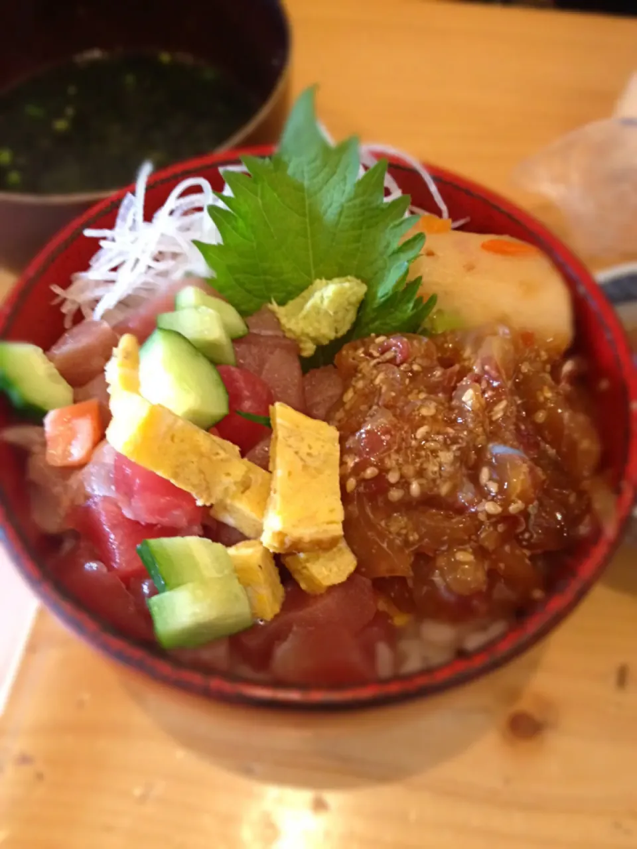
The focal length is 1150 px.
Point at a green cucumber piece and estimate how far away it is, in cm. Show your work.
Pixel: (200, 612)
Opposite edges: (153, 624), (247, 600)
Apparent span = √((247 - 153)² + (624 - 600)²) = 97 px
Physical span ≈ 1.8 cm
Depth = focal length · physical span / apparent span = 1150 · 1.8 / 97 = 21.3 cm
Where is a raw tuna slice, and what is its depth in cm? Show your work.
Pixel: (309, 615)
Opposite edges: (238, 648), (372, 591)
Apparent span = √((372 - 238)² + (648 - 591)²) = 146 px
Physical span ≈ 2.9 cm
Depth = focal length · physical span / apparent span = 1150 · 2.9 / 146 = 22.8 cm
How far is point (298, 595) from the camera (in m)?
0.235
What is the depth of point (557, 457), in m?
0.249
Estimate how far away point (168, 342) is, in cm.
23.8
